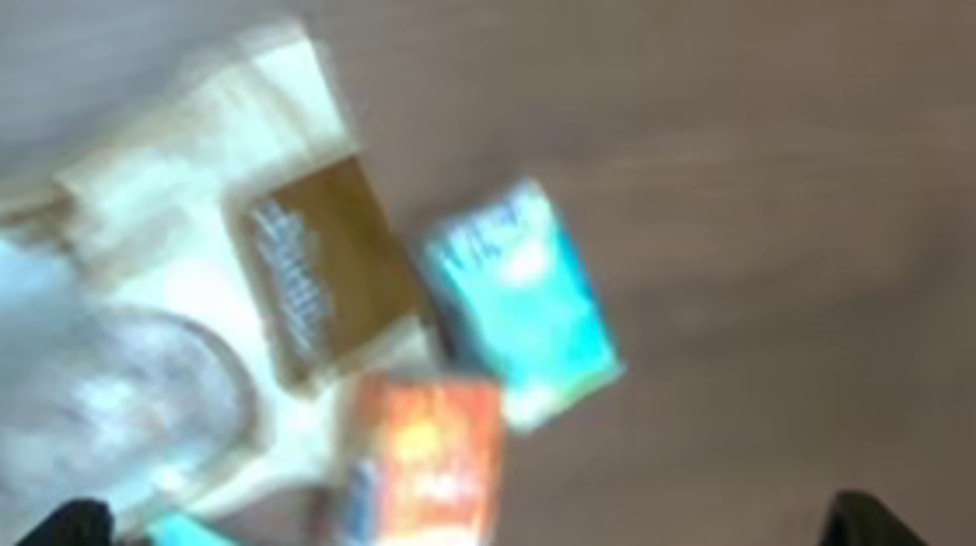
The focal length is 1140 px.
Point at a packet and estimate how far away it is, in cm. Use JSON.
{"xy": [501, 264], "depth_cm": 39.0}
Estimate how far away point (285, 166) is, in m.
0.37
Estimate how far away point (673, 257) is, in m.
0.46
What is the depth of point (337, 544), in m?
0.40
